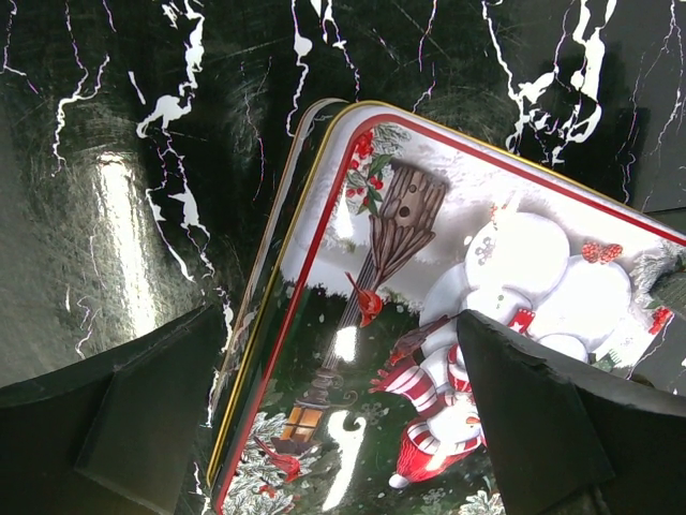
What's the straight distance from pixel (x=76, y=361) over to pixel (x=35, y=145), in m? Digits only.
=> 0.094
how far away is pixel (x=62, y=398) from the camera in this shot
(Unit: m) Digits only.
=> 0.065
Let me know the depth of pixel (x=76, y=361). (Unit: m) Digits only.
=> 0.185
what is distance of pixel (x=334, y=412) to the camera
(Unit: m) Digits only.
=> 0.149
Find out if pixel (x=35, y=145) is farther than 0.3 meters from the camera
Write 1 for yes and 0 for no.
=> 0
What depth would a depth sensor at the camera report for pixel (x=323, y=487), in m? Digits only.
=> 0.164
